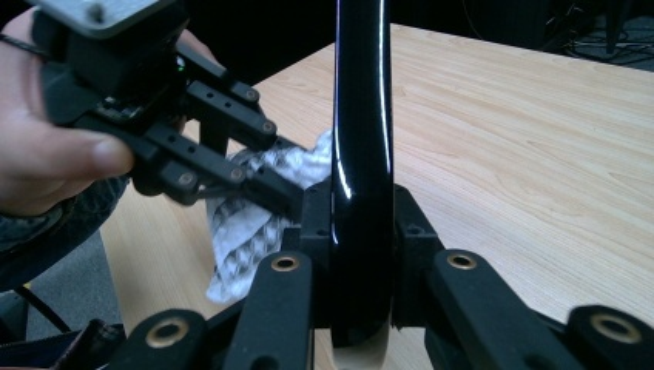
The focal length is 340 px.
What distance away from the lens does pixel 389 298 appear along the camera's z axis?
0.079 metres

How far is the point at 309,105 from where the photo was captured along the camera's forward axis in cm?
50.0

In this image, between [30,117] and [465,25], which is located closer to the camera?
[30,117]

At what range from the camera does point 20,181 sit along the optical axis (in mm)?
154

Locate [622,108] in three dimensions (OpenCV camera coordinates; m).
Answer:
(0.313, -0.082, 0.350)

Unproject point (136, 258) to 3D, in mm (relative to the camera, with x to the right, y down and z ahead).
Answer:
(-201, 77, 354)

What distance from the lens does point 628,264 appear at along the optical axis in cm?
23.9

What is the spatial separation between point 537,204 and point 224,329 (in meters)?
0.305

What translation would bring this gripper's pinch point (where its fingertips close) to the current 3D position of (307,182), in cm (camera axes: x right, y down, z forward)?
(-1.8, -1.0, 4.8)

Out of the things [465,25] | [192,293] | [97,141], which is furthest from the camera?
[465,25]

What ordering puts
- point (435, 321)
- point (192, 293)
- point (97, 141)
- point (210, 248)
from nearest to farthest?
point (435, 321) < point (97, 141) < point (192, 293) < point (210, 248)

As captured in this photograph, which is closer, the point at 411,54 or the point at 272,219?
the point at 272,219

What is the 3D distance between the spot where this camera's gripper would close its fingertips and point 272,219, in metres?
0.075

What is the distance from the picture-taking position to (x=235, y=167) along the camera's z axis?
15.9 centimetres

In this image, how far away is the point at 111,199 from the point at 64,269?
4.568ft

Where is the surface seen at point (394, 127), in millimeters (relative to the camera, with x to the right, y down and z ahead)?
(85, -73, 414)

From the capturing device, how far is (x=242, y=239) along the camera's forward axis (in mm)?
182

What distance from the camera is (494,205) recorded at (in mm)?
300

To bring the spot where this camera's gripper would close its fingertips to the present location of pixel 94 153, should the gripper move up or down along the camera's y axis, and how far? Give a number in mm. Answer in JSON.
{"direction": "up", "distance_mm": 22}

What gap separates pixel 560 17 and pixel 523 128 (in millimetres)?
1554

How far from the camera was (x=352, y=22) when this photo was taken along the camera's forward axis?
0.275 feet

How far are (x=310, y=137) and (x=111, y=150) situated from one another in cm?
31.4

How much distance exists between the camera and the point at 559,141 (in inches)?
13.28

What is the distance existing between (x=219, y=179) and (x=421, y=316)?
0.110 metres

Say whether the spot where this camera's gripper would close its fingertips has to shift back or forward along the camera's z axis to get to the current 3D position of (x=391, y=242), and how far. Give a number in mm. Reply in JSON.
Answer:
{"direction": "back", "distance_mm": 34}

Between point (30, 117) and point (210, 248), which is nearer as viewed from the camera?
point (30, 117)

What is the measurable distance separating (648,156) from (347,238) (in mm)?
366
